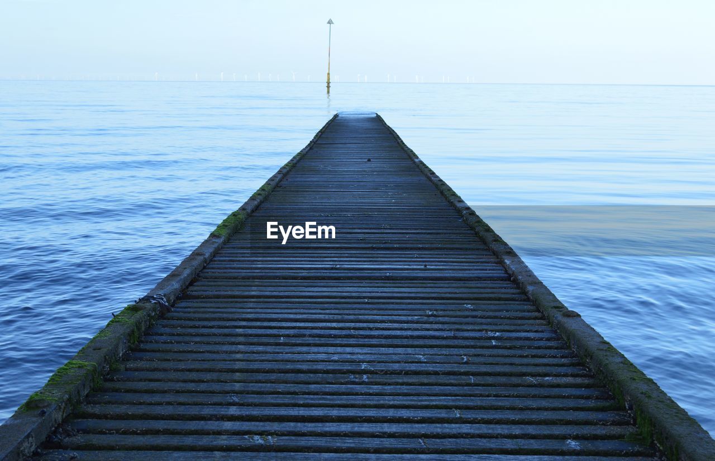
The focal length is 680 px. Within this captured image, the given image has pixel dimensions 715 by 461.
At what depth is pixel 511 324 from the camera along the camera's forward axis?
5699mm

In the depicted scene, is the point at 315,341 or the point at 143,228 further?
the point at 143,228

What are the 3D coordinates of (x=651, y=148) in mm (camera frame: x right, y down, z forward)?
(16592, -4601, 38156)

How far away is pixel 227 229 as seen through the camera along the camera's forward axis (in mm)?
8695

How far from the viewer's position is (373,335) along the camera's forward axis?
5441 mm

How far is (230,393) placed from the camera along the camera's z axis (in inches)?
173

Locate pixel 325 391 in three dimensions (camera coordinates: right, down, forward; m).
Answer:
(-0.21, 1.06, 4.44)

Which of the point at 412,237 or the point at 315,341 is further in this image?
the point at 412,237

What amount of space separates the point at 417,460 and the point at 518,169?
89.8ft

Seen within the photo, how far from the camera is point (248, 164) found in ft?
104

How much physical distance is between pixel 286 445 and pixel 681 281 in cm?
1031

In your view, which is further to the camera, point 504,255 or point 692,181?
point 692,181

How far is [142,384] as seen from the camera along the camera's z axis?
14.6 ft

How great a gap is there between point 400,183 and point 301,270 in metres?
6.67

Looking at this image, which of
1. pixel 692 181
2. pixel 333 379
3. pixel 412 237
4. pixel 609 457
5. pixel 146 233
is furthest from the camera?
pixel 692 181

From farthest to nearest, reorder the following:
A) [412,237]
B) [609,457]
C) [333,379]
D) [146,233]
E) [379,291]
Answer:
[146,233] → [412,237] → [379,291] → [333,379] → [609,457]

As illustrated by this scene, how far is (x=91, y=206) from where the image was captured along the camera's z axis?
63.5 ft

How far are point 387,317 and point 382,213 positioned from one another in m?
4.72

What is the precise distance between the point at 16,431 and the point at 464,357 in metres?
2.95

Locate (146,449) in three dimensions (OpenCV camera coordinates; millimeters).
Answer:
(-1158, 1203, 3715)

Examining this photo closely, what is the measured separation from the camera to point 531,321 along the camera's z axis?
5.74 metres

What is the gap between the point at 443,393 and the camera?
14.5 feet

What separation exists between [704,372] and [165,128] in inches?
1827
